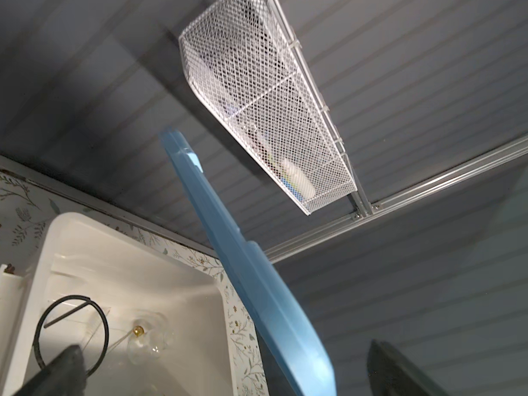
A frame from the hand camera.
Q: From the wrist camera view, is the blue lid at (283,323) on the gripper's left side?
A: No.
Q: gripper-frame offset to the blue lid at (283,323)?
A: Right: 27 mm, down: 22 mm, forward: 33 mm.
